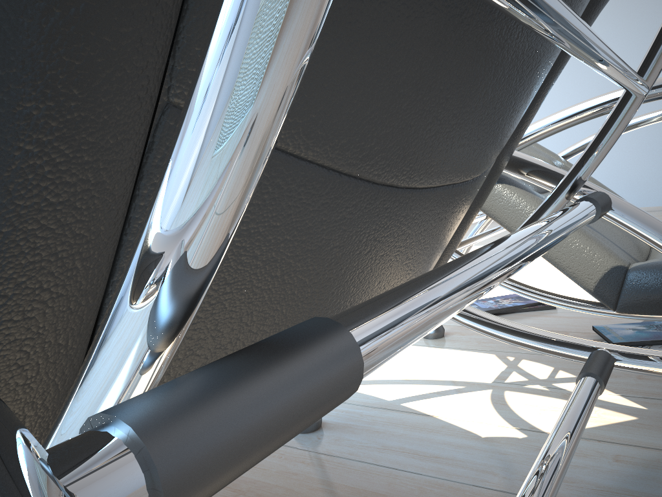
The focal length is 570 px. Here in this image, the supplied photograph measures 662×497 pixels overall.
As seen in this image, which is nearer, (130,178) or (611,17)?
(130,178)

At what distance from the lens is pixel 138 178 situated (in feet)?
0.84

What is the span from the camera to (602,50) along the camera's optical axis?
14.1 inches

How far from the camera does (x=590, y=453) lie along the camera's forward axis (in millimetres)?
1098

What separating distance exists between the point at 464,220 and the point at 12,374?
571 millimetres

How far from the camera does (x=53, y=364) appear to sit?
0.27 metres

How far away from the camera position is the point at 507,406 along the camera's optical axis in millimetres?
1351

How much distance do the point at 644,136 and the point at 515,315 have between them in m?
3.83

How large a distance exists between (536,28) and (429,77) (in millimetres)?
81

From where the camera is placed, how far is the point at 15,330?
24 cm

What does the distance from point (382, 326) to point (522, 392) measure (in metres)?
1.33

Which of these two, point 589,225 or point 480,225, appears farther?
point 480,225

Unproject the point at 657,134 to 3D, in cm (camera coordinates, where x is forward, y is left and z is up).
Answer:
(503, -287, 100)

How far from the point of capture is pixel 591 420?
123 cm

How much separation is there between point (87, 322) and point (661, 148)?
5711 mm

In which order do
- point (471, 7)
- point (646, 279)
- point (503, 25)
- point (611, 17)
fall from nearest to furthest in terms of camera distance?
point (471, 7) < point (503, 25) < point (646, 279) < point (611, 17)

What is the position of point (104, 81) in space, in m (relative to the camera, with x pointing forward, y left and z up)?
(0.20, 0.08, 0.06)

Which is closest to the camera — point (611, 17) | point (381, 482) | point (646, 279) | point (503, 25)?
point (503, 25)

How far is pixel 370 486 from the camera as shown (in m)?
1.06

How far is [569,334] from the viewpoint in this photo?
6.06 ft

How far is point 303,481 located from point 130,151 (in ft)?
3.27

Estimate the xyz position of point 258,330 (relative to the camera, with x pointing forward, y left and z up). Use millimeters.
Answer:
(369, 46, -53)

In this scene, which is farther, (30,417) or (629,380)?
(629,380)
